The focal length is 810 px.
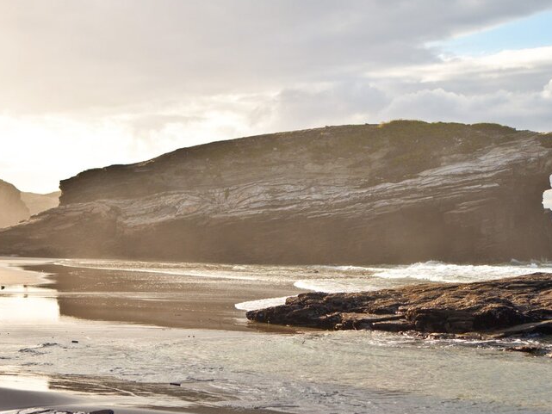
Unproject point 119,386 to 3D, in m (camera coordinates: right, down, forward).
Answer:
(-2.08, 2.40, 11.20)

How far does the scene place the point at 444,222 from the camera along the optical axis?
5802cm

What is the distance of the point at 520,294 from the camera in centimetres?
2005

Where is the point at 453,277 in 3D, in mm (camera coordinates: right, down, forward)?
(8304, 3313, 37714)

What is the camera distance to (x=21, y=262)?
173ft

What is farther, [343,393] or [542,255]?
[542,255]

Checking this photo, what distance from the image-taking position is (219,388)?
451 inches

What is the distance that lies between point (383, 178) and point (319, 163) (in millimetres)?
6148

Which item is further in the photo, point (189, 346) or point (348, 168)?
point (348, 168)

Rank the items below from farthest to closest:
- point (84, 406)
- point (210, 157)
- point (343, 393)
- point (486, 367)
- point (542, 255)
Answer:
point (210, 157) → point (542, 255) → point (486, 367) → point (343, 393) → point (84, 406)

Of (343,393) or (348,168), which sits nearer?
(343,393)

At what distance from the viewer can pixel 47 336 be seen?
53.3 feet

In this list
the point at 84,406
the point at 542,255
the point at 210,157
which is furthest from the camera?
the point at 210,157

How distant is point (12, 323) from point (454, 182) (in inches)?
1738

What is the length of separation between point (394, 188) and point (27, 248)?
99.7 feet

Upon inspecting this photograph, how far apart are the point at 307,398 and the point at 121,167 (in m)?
64.9

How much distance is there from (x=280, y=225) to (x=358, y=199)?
6355mm

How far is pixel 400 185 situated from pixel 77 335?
45.9 m

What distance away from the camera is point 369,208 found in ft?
197

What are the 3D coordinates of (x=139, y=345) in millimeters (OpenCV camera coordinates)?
(-2485, 2544, 15332)

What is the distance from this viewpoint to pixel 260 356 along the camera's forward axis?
14.6m

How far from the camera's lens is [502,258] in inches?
2232

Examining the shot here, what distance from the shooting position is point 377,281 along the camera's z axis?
1337 inches
